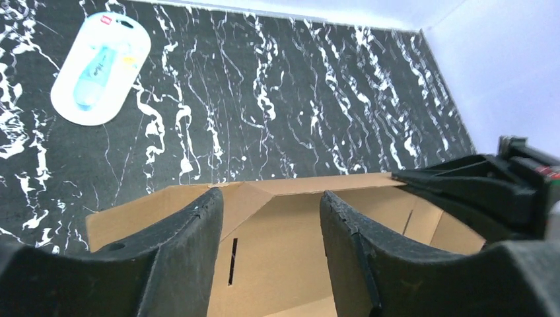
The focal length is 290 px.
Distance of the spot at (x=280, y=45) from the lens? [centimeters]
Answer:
50.1 cm.
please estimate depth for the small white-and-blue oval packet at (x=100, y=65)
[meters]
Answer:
0.330 m.
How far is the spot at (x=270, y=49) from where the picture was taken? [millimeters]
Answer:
486 mm.
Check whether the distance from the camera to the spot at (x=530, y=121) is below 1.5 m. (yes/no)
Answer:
Yes.
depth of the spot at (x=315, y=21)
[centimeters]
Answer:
56.7 cm.
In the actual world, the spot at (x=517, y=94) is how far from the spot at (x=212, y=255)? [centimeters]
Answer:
79.3 cm.
